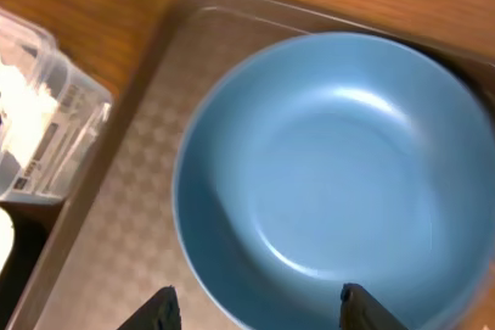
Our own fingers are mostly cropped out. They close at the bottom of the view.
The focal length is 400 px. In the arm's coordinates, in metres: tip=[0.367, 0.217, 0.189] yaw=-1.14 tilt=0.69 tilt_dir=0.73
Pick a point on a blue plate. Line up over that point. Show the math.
Blue plate: at (343, 182)
Spot straight below the gripper: (317, 284)
Offset right in the image ≈ 0.021 m
Offset up in the image ≈ 0.072 m
Image right, in the arm's axes = (cos(yaw), sin(yaw)) = (cos(-1.14), sin(-1.14)) = (0.418, -0.909)
Image up, in the arm's axes = (-sin(yaw), cos(yaw)) = (0.909, 0.418)
Move = offset right * image right + offset up * image up = 0.021 * (0.418, -0.909) + 0.072 * (0.909, 0.418) = (0.074, 0.011) m
Goal = tip + move = (0.367, 0.217) + (0.074, 0.011) = (0.441, 0.228) m
Distance to move = sqrt(0.074^2 + 0.011^2) = 0.075 m
Already lined up (within 0.02 m)? 0.075 >= 0.02, so no
